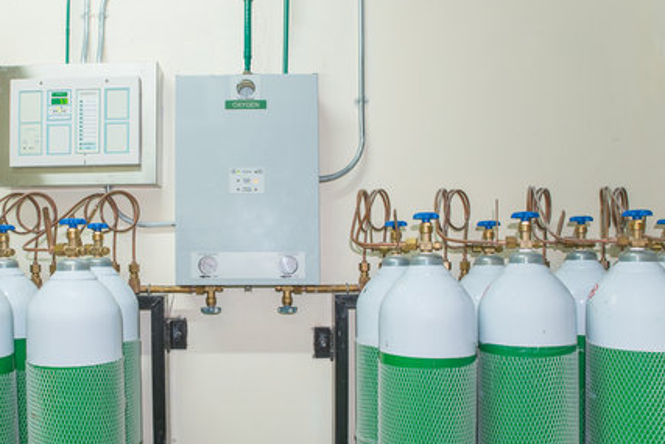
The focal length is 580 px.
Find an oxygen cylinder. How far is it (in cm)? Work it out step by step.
Location: (483, 265)
Endpoints: (474, 306), (494, 222)
Size in pixels = sqrt((494 - 474)^2 + (306 - 222)^2) = 86 px
True size: about 22.0 cm
Distance from the camera = focal length * true size / size in pixels = 580 * 22.0 / 86 = 148.4 cm
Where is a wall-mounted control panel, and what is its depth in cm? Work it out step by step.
Location: (246, 179)
Endpoints: (246, 75), (246, 284)
Size in pixels = 284 - 75 = 209 px
True size: about 60.7 cm
Distance from the camera = focal length * true size / size in pixels = 580 * 60.7 / 209 = 168.4 cm
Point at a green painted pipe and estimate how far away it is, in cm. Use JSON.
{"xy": [246, 36], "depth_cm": 178.2}
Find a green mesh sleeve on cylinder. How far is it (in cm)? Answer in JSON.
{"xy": [75, 429], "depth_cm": 121.7}
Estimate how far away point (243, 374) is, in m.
1.861
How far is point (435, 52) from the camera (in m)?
1.872
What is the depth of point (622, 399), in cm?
120.8
